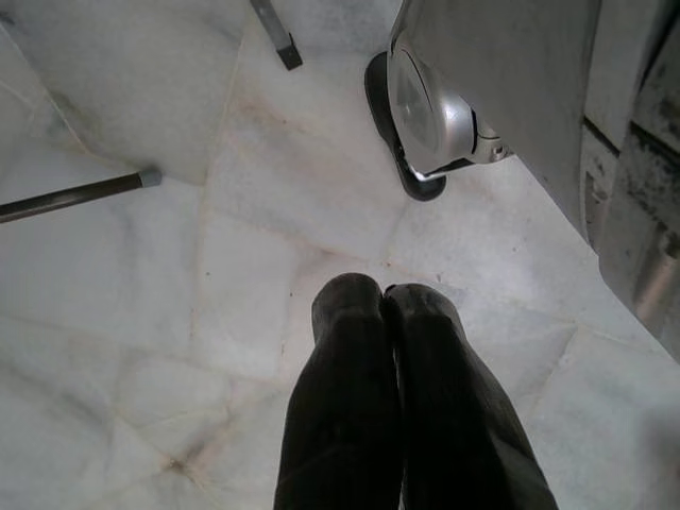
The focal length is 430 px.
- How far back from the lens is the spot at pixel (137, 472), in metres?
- 0.775 metres
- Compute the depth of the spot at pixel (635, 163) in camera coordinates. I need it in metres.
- 0.133 metres
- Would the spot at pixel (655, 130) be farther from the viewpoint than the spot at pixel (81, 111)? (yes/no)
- no
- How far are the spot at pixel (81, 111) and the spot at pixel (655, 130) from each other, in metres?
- 0.656 metres
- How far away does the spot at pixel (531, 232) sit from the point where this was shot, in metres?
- 0.608 metres
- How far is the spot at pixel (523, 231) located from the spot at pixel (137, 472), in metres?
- 0.776 metres
